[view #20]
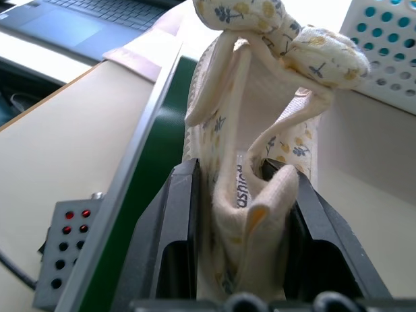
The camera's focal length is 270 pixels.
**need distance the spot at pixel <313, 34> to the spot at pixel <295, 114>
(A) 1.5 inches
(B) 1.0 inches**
B

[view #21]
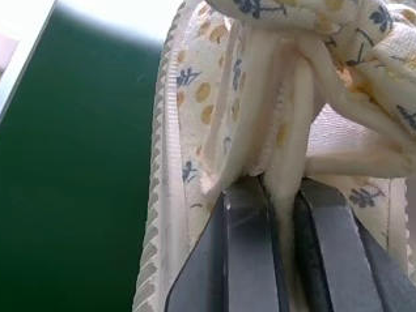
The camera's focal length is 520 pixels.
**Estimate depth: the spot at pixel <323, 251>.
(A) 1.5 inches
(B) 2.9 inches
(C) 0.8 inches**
B

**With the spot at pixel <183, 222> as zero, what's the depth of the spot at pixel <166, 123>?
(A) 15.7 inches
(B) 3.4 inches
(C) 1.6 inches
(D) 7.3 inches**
C

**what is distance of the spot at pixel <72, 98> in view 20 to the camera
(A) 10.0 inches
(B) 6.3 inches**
A

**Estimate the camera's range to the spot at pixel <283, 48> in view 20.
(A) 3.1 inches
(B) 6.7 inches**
A

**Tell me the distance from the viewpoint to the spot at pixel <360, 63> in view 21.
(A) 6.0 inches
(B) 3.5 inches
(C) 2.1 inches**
B

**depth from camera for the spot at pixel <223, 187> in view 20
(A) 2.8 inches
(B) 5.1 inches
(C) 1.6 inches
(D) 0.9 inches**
A

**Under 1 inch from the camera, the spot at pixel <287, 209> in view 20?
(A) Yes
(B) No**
B

